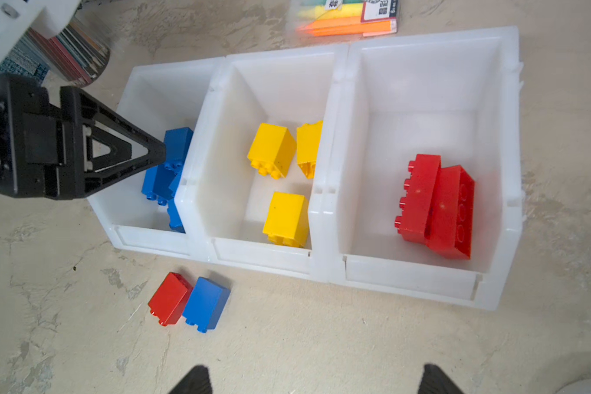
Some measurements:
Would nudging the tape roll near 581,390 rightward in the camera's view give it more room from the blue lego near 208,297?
Yes.
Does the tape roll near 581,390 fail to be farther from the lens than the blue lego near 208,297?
Yes.
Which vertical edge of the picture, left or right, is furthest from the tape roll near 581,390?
Left.
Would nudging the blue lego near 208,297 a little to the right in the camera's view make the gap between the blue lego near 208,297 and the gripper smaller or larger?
Smaller.
